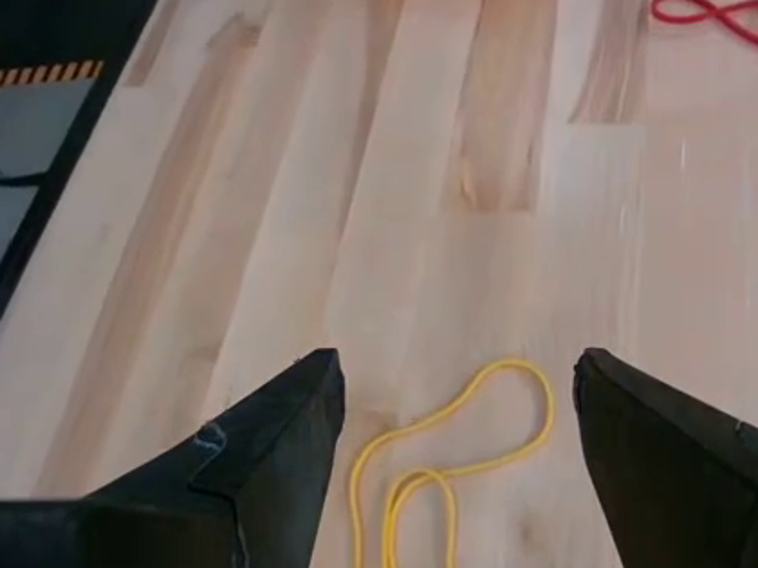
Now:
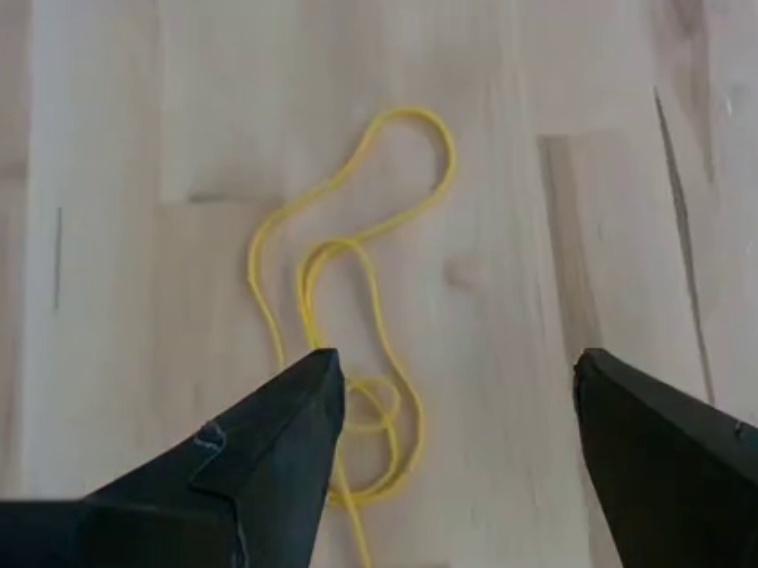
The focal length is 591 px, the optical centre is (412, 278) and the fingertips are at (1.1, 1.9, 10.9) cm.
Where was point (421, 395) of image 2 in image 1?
out of view
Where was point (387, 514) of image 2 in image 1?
out of view
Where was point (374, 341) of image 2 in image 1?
out of view
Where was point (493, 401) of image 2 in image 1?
out of view
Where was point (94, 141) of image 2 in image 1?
[269, 341]
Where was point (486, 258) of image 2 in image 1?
[563, 524]
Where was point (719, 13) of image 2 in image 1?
out of view
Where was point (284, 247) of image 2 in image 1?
[385, 466]
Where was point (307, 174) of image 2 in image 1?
[421, 403]
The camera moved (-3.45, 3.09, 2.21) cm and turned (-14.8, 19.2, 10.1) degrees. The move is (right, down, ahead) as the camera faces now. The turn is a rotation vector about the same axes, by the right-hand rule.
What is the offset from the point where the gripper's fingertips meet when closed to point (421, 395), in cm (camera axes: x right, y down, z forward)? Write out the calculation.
Match in image 1: out of view, so can't triangulate
Depth by eye ≈ 18.8 cm
Right of the camera = (x - centre x) × depth / focal length = (421 - 412) × 18.8 / 591 = 0.3 cm
Down from the camera = (y - centre y) × depth / focal length = (395 - 278) × 18.8 / 591 = 3.7 cm
From the fingertips = (right, down, depth) - fingertips = (0.3, 3.7, 18.8) - (1.1, 1.9, 10.9) = (-0.8, 1.8, 7.9) cm
If I closed now, would that point be between the fingertips? no
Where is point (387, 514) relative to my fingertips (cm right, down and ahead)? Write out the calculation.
Match in image 1: out of view, so can't triangulate
Depth by eye ≈ 18.2 cm
Right of the camera = (x - centre x) × depth / focal length = (387 - 412) × 18.2 / 591 = -0.8 cm
Down from the camera = (y - centre y) × depth / focal length = (514 - 278) × 18.2 / 591 = 7.3 cm
From the fingertips = (right, down, depth) - fingertips = (-0.8, 7.3, 18.2) - (1.1, 1.9, 10.9) = (-1.9, 5.4, 7.3) cm
If I closed now, would that point be between the fingertips? no
